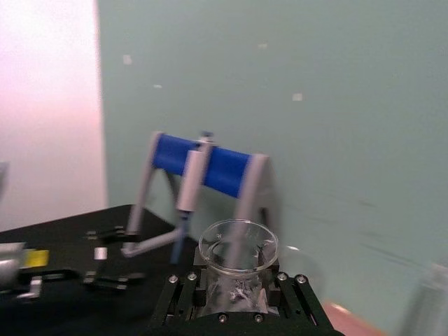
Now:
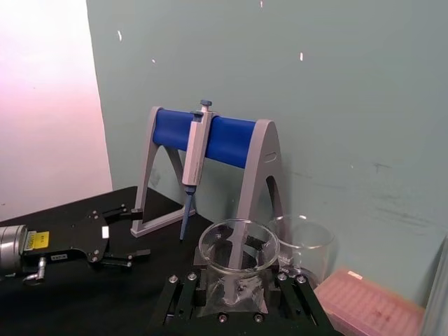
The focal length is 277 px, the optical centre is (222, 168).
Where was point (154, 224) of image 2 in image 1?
[148, 244]
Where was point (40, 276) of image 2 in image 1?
[36, 295]
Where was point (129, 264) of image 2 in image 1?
[122, 287]
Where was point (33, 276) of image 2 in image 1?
[27, 294]
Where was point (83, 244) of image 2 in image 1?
[79, 265]
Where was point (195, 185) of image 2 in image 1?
[190, 211]
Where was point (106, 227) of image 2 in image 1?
[103, 249]
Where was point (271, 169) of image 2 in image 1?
[265, 202]
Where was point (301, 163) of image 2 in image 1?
[293, 195]
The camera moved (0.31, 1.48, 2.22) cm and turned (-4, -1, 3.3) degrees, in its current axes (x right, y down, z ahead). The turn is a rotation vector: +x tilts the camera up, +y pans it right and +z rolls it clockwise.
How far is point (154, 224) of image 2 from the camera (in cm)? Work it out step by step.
In image 1: (148, 244)
Lens distortion: small
With the camera's turn undone = (148, 244) rotated by (4, 1, -3.3) degrees = (158, 227)
Shift in x = 158 - 154 = 4 px, too small to triangulate
Estimated depth ~ 62.5 cm
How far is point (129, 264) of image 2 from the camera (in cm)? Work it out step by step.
In image 1: (122, 287)
Lens distortion: small
With the camera's turn undone = (122, 287) rotated by (4, 1, -3.3) degrees = (136, 269)
Shift in x = 136 - 129 = 7 px, too small to triangulate
Estimated depth ~ 34.8 cm
